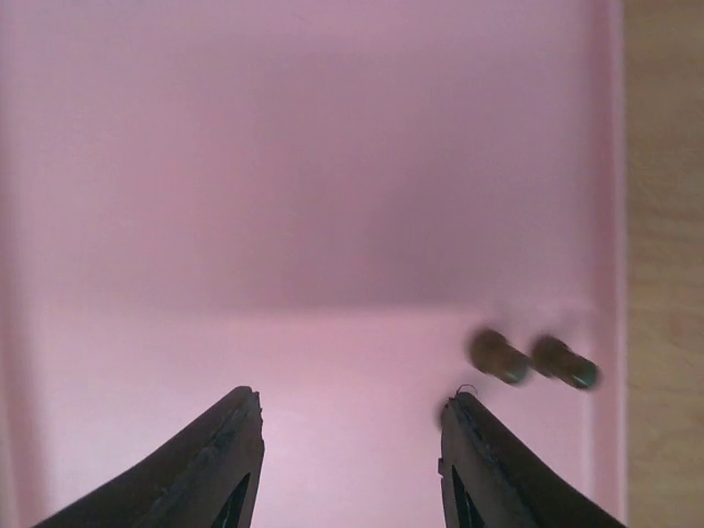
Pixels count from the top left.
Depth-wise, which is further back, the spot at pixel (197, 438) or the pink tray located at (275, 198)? the pink tray located at (275, 198)
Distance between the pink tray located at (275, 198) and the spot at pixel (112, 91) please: 0.066 metres
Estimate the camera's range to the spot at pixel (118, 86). 0.147 metres
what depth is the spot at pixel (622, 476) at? 0.165 metres
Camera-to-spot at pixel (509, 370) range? 0.142 metres
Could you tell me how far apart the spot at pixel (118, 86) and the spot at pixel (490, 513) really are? 0.164 metres
